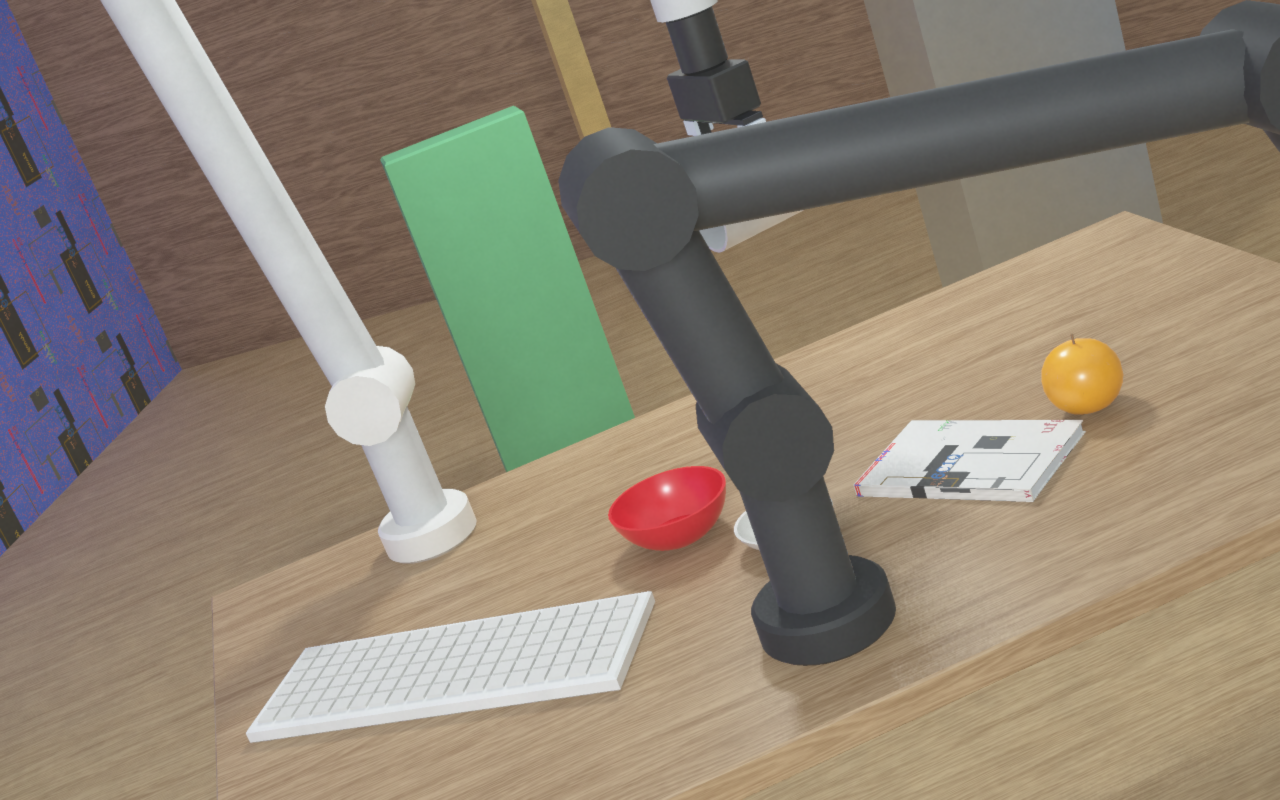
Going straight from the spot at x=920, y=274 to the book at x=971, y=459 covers 7 ft.
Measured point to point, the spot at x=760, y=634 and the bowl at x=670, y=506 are 1 ft apart.
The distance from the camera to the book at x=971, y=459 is 5 ft.
